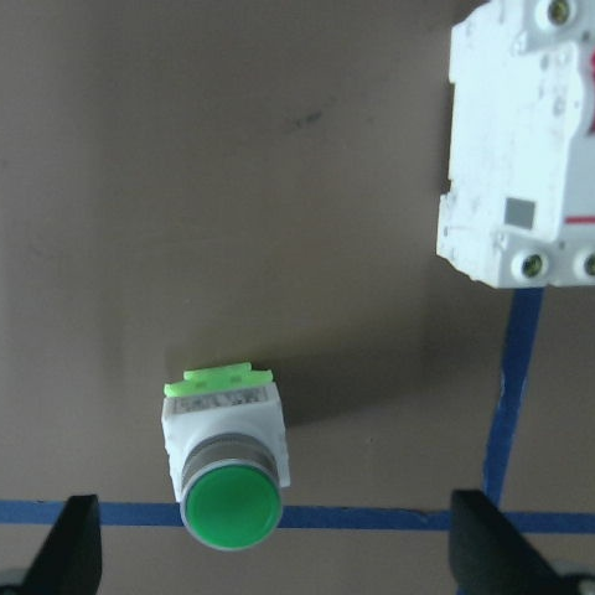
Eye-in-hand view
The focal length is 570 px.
A string stretched from the button near (224, 458) to the breaker near (534, 141) would measure 0.114 metres.
Edge to edge, the button near (224, 458) spans 0.037 metres.
